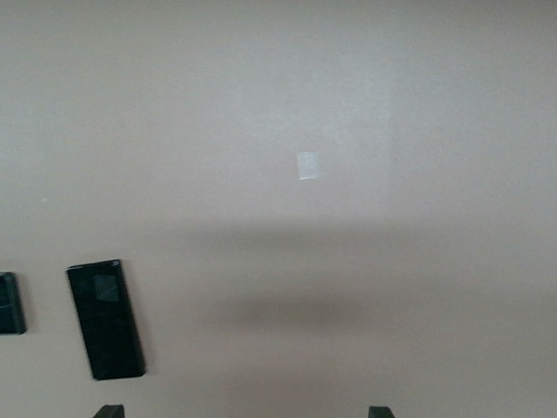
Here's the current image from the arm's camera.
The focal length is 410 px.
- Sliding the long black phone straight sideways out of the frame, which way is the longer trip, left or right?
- right
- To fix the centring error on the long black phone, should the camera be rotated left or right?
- left
